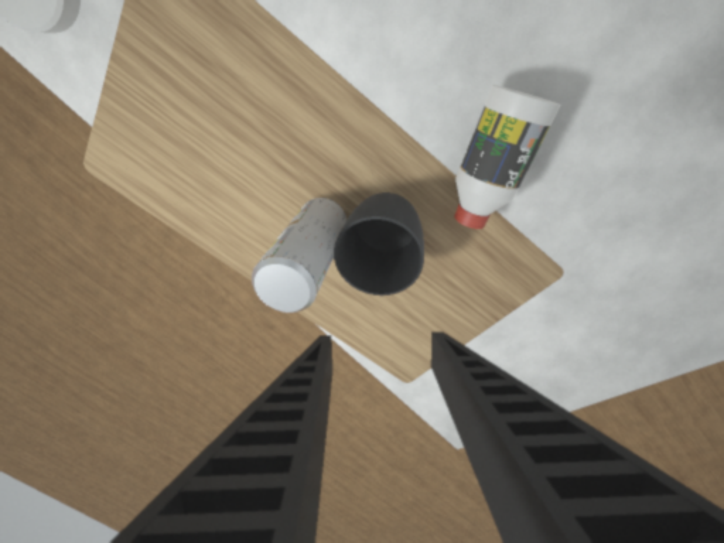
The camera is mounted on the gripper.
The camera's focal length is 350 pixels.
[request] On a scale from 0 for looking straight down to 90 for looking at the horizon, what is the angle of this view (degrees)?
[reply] 33°.
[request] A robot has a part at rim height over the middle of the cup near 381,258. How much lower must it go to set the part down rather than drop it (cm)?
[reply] 7.3 centimetres.
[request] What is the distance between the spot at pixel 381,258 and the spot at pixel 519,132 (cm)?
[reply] 17.8 centimetres.
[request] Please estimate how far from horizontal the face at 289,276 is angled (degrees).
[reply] 1°.
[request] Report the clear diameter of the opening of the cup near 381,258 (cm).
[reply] 7.6 centimetres.
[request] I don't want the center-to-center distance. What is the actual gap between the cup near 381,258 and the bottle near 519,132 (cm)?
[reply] 3.1 centimetres.
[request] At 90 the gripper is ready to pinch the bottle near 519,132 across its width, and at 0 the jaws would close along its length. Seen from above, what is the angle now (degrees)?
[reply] 76°.
